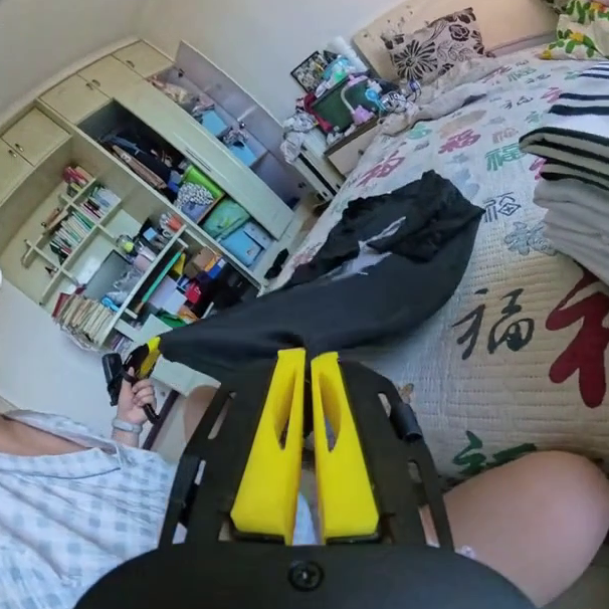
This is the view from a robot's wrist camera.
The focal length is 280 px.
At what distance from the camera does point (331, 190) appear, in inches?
87.1 in
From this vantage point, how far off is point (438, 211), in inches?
16.7 in
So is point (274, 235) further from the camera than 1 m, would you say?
yes
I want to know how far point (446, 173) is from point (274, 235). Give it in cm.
212.4 cm
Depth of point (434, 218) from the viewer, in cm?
42.8 cm
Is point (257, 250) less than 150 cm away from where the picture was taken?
no
